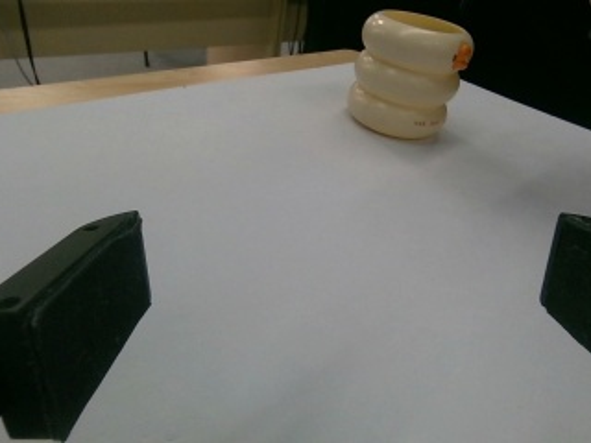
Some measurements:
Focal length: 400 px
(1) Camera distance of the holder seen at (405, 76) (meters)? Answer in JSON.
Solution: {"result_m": 0.354}
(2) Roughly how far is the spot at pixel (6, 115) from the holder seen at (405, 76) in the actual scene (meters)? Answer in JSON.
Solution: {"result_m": 0.330}
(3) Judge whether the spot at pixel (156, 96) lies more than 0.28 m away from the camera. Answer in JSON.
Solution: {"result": true}
